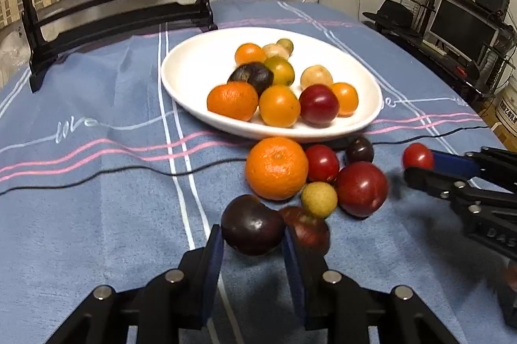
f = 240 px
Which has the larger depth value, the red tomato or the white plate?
The white plate.

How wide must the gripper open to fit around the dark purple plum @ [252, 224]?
31 millimeters.

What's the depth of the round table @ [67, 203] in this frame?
156 millimeters.

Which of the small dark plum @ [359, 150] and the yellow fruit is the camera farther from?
The small dark plum.

